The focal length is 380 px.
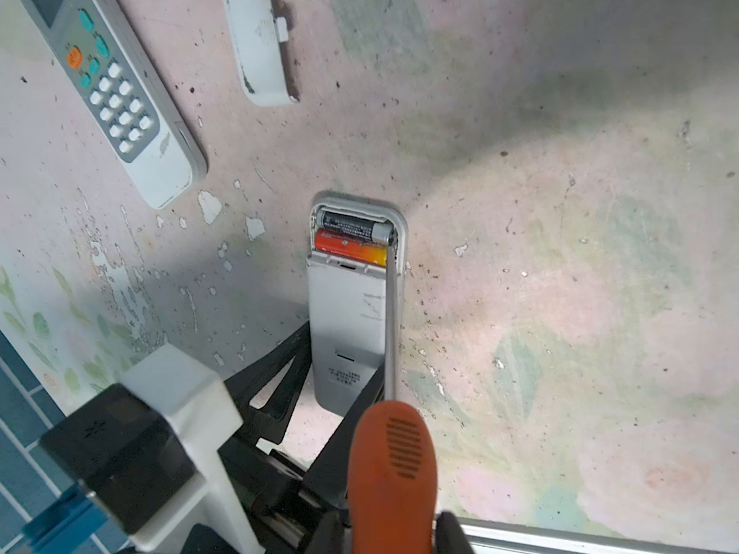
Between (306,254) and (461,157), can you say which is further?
(306,254)

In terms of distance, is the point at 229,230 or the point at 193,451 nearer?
the point at 193,451

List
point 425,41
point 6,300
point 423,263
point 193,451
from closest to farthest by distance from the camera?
point 193,451 < point 425,41 < point 423,263 < point 6,300

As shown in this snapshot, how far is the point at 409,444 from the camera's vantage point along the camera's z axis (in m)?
0.087

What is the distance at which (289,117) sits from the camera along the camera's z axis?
20.5cm

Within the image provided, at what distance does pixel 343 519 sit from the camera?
0.163 m

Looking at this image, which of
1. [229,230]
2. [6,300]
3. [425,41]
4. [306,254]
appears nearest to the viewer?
[425,41]

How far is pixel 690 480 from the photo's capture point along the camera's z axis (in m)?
0.179

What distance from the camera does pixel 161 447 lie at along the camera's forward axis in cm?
11.9

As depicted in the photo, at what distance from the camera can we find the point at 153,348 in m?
0.364

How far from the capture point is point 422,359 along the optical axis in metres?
0.225

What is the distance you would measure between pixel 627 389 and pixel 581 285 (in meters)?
0.055

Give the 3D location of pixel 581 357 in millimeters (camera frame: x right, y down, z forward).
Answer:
(103, 37, 181)

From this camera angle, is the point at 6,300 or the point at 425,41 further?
the point at 6,300

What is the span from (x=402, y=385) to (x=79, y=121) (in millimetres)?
276

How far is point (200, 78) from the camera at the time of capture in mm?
221

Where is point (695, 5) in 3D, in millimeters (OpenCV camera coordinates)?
(102, -79, 124)

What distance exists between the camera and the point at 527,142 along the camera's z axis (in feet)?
0.523

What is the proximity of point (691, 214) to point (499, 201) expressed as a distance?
70mm

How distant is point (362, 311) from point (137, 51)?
0.584ft

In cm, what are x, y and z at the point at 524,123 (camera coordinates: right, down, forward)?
(6.2, -5.6, 15.7)

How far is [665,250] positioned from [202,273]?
274mm

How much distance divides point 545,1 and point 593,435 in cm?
18.5
